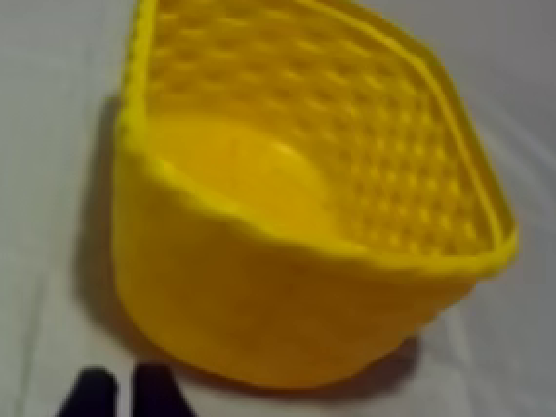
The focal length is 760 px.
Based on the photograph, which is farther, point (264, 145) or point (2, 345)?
point (264, 145)

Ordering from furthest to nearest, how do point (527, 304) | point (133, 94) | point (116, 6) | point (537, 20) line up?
point (537, 20) > point (116, 6) > point (527, 304) > point (133, 94)

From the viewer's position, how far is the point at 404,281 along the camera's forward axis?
10.85 inches

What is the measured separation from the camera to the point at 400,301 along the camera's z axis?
28.9cm

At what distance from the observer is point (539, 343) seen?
44.9cm

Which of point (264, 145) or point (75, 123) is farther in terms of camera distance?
point (264, 145)

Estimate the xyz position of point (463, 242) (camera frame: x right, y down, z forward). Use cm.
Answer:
(8.9, 1.6, 35.8)

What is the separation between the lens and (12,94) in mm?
415

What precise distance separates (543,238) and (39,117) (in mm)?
361

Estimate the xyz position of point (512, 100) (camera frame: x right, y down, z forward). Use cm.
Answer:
(22.2, -10.0, 68.7)

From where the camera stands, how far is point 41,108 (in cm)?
41.7

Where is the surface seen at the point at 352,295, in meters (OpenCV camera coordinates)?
(0.027, 0.032, 0.278)

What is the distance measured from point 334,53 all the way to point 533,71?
13.90 inches

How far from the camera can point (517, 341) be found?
441 mm

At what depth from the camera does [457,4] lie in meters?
0.67

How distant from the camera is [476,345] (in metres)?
0.42

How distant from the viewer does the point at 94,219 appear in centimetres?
37.3

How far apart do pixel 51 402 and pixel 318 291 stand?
0.12m

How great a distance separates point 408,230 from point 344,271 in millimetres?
141

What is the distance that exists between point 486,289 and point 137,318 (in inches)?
9.47

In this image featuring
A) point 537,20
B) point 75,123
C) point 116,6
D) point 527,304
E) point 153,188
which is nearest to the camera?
point 153,188

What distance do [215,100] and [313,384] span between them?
198mm

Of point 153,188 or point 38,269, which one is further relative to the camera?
point 38,269
